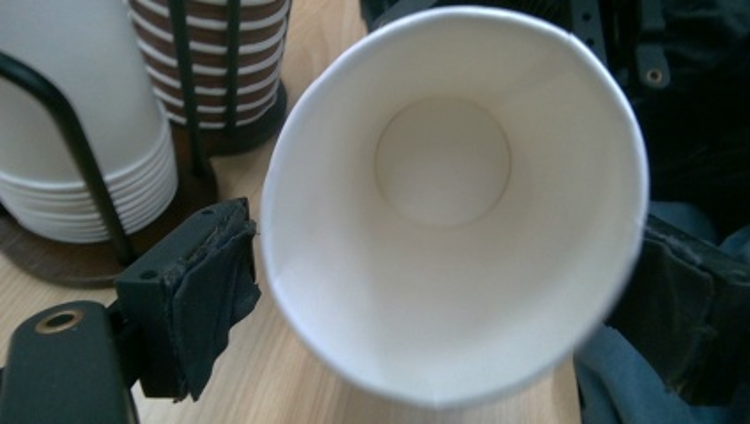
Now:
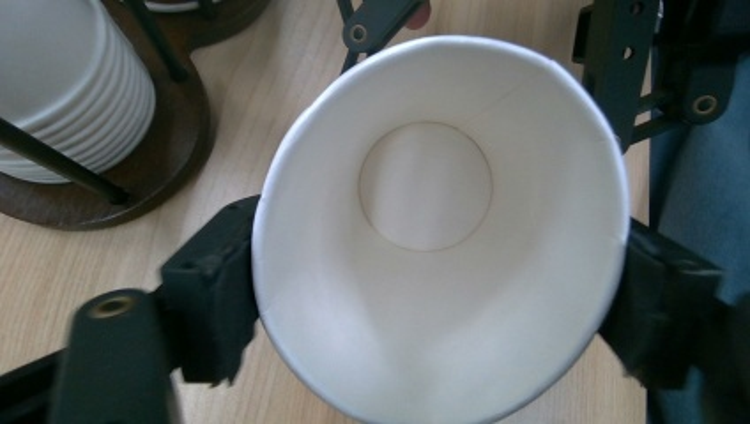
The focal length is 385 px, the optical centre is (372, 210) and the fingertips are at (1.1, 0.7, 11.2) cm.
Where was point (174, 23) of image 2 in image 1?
[206, 137]
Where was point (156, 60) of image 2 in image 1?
[186, 160]
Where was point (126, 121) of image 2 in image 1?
[155, 197]
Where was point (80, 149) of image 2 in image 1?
[124, 209]
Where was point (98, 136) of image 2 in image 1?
[133, 205]
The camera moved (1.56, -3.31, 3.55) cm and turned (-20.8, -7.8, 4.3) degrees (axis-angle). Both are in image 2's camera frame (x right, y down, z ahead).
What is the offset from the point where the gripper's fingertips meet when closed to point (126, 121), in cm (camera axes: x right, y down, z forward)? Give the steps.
In image 1: (155, 197)
Lens distortion: small
Without the rotation = (155, 197) rotated by (20.8, 7.8, -4.3) degrees = (202, 70)
Shift in x = 202 - 126 = 76 px
Pixels from centre = 202 - 372 = -170 px
Depth = (focal length * move right - pixels from centre * move ahead) / shift = (385 * 1.56 - (-170) * 3.55) / 76 = (600.6 - (-603.5)) / 76 = 1204.1 / 76 = 15.8 cm
Right of the camera = (x - centre x) * depth / focal length = (126 - 372) * 15.8 / 385 = -10.1 cm
Down from the camera = (y - centre y) * depth / focal length = (121 - 210) * 15.8 / 385 = -3.7 cm
From the fingertips = (right, down, depth) - fingertips = (-10.1, -3.7, 15.8) - (1.1, 0.7, 11.2) = (-11.2, -4.4, 4.6) cm
Between the fingers? no
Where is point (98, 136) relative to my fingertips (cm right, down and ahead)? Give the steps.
In image 1: (133, 205)
Lens distortion: small
Without the rotation = (133, 205) rotated by (20.8, 7.8, -4.3) degrees = (184, 80)
Shift in x = 184 - 98 = 86 px
Pixels from centre = 184 - 372 = -188 px
Depth = (focal length * move right - pixels from centre * move ahead) / shift = (385 * 1.56 - (-188) * 3.55) / 86 = (600.6 - (-667.4)) / 86 = 1268 / 86 = 14.7 cm
Right of the camera ~ -10.6 cm
Down from the camera ~ -2.9 cm
From the fingertips = (right, down, depth) - fingertips = (-10.6, -2.9, 14.7) - (1.1, 0.7, 11.2) = (-11.7, -3.6, 3.5) cm
Between the fingers? no
